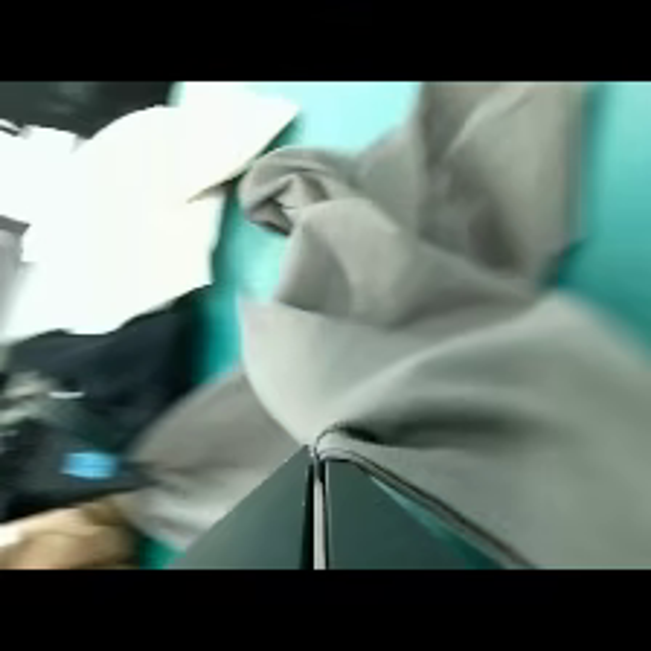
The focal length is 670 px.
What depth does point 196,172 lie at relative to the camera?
637 millimetres

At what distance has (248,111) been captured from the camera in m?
0.617

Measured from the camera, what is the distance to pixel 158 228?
644 mm

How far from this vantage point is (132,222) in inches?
26.31

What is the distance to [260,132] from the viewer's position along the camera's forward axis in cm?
59.2

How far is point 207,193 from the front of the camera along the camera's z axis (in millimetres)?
634

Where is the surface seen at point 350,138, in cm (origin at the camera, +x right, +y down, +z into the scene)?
(5.0, -16.6, 49.5)

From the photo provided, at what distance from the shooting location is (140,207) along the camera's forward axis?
667 mm

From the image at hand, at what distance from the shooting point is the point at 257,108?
60.8 centimetres

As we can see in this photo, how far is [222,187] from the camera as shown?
633mm

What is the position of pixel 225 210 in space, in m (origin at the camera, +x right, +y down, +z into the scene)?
(-0.053, -0.139, 0.614)
